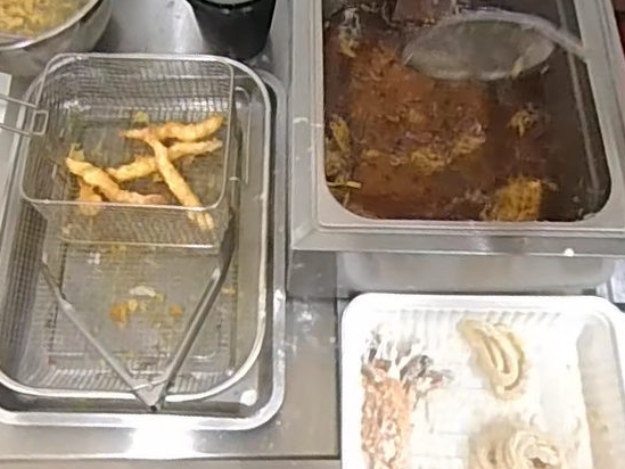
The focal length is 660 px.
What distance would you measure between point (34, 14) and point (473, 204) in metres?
0.54

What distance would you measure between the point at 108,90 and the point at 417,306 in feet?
1.37

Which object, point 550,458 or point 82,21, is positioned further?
point 82,21

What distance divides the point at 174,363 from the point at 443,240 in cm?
26.3

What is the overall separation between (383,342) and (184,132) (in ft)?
1.02

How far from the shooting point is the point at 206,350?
678 millimetres

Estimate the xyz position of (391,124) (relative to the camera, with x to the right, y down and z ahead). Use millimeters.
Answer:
(79, -113, 677)

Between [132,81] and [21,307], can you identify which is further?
[132,81]

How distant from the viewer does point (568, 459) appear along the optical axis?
2.106 ft

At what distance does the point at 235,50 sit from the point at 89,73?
175 mm

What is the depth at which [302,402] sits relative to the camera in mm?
683

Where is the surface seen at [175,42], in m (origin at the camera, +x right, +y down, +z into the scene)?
(-0.194, -0.273, 0.913)

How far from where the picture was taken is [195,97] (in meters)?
0.76

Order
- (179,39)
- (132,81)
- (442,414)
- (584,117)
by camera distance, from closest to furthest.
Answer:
1. (584,117)
2. (442,414)
3. (132,81)
4. (179,39)

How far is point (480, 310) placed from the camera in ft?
2.15

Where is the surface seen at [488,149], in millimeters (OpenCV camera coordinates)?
(181, -89, 697)

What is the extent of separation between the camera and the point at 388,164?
67.0cm

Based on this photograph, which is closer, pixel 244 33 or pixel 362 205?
pixel 362 205

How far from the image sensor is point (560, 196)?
2.091ft

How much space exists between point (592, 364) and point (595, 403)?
35 mm

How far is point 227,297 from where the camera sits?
69.2cm

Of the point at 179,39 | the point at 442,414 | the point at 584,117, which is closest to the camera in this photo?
the point at 584,117

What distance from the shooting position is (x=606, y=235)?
56.5cm
